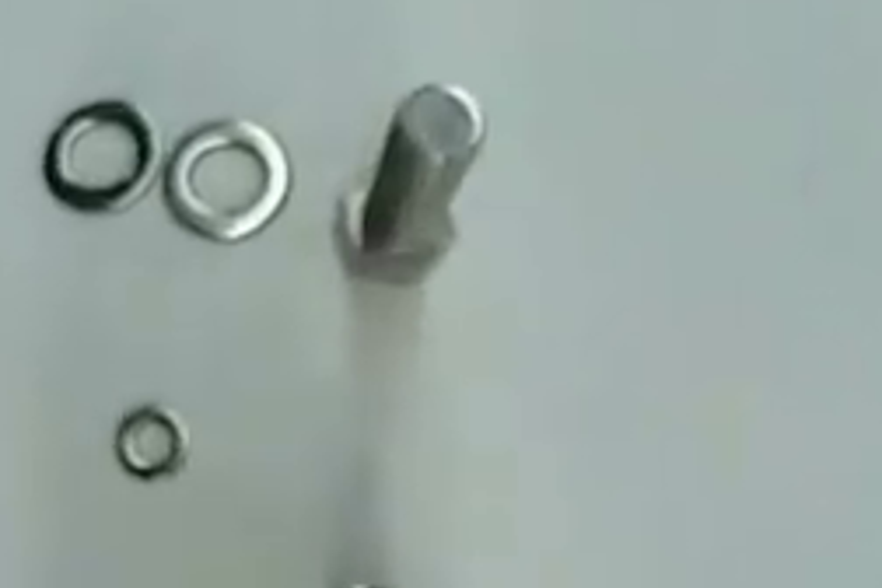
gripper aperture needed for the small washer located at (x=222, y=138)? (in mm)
35 millimeters
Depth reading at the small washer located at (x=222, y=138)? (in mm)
205 millimeters
